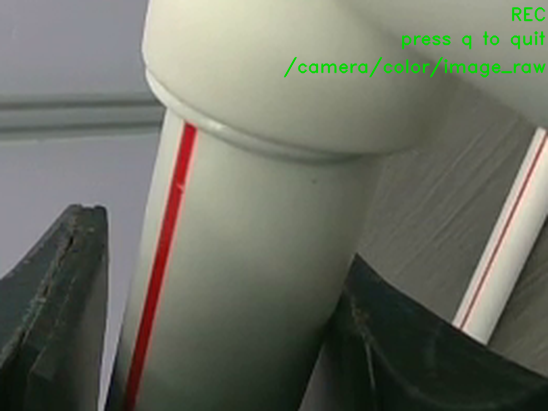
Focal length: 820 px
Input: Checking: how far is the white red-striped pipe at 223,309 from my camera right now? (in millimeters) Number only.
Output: 97
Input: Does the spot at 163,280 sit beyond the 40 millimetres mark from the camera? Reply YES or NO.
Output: YES
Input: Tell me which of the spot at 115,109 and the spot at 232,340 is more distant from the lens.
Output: spot at 115,109
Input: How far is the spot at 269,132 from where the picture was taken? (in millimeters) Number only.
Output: 82
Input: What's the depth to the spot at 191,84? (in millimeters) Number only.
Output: 83
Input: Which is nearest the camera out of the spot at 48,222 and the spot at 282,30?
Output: spot at 282,30
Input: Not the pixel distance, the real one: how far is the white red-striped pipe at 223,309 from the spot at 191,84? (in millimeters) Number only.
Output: 28
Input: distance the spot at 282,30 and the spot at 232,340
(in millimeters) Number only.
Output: 40
